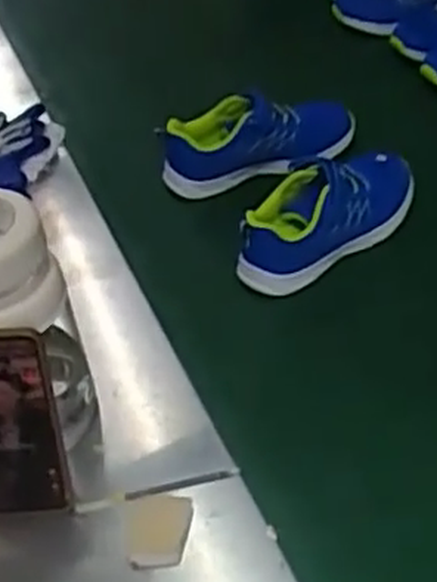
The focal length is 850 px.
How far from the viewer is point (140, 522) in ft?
2.17

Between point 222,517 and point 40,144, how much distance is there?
558mm

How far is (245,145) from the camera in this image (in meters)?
0.94

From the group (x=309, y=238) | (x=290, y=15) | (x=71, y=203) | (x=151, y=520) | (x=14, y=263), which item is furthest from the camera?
(x=290, y=15)

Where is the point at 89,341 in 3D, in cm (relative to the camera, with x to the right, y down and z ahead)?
(-11.8, 4.6, 79.1)

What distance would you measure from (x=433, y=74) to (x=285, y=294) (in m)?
0.41

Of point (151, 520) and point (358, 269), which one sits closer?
point (151, 520)

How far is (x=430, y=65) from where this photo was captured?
108.1 cm

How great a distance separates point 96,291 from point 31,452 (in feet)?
0.73

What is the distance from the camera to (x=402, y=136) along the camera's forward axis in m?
1.02

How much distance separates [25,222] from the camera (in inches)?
24.06

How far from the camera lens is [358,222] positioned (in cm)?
87.0

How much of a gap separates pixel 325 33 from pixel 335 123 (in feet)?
1.09

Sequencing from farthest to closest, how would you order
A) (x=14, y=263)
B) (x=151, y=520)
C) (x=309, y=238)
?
(x=309, y=238) → (x=151, y=520) → (x=14, y=263)

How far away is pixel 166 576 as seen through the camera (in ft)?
2.06

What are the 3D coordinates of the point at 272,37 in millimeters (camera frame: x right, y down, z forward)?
(90, -423, 1405)

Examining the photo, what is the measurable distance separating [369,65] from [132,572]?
2.523 feet

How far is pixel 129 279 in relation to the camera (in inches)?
35.45

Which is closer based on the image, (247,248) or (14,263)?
(14,263)

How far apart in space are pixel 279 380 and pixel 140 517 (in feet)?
0.74

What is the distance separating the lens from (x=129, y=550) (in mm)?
648

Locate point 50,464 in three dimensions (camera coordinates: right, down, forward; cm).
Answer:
(-12.5, 12.9, 65.1)

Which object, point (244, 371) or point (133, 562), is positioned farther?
point (244, 371)
